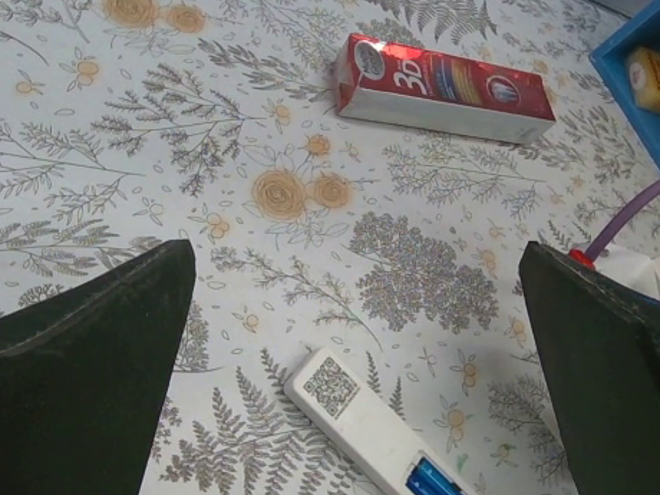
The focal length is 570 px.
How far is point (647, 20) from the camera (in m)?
0.590
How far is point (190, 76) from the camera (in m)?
0.417
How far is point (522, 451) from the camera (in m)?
0.397
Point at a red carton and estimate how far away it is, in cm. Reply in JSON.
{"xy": [392, 83], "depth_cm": 44.8}
